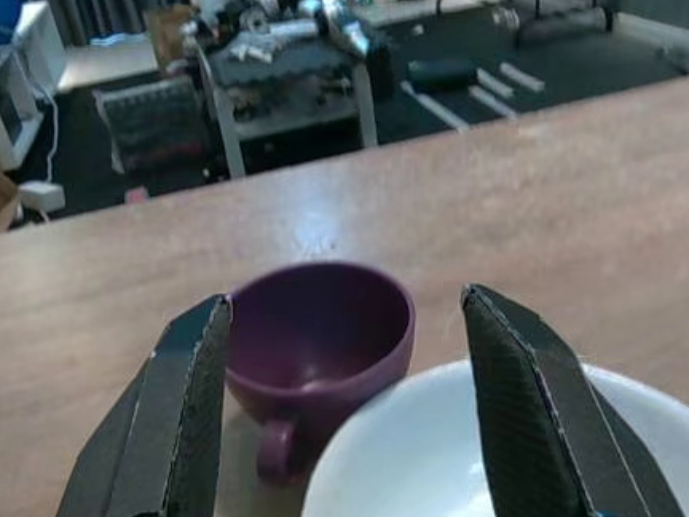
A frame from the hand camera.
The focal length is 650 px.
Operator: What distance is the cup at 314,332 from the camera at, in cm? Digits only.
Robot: 34
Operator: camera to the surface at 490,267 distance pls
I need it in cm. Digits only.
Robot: 44
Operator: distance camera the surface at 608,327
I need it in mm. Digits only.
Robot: 373
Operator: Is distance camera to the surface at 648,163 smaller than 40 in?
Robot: Yes
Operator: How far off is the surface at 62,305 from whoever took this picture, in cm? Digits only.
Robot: 45
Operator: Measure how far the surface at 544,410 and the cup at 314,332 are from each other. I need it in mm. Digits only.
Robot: 269
